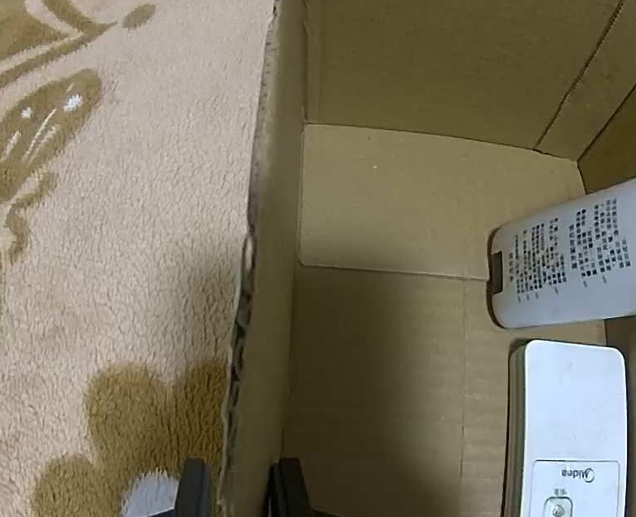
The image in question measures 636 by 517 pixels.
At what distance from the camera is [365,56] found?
0.182m

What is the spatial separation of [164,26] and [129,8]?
0.142 ft

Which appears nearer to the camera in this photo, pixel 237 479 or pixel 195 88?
pixel 237 479

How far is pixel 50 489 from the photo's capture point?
6.78 inches

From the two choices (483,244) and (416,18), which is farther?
(483,244)

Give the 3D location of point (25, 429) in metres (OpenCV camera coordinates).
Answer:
(-0.125, 0.071, 0.184)

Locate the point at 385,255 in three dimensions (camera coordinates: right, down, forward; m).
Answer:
(0.027, -0.002, 0.200)

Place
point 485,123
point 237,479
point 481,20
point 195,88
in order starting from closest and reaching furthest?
1. point 237,479
2. point 481,20
3. point 485,123
4. point 195,88

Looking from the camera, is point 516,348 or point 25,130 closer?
point 516,348

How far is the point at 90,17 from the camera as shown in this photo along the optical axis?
29.8 centimetres

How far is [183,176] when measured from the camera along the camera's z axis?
22.9 cm

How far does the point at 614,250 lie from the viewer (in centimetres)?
14.0

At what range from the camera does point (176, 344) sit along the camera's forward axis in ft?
0.644

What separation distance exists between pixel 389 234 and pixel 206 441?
0.108 meters

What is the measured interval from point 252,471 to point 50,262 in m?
0.173

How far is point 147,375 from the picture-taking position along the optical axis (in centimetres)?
19.2

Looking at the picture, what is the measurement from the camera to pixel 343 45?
17.6 centimetres

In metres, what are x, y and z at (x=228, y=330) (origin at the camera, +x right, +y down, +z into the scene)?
(-0.035, 0.028, 0.198)

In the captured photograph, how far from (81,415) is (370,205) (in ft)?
0.484

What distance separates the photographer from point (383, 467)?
16.8 centimetres

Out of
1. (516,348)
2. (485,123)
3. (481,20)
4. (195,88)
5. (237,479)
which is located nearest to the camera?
(237,479)

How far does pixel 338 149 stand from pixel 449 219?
5.5cm

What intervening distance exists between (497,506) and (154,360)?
14.5 centimetres
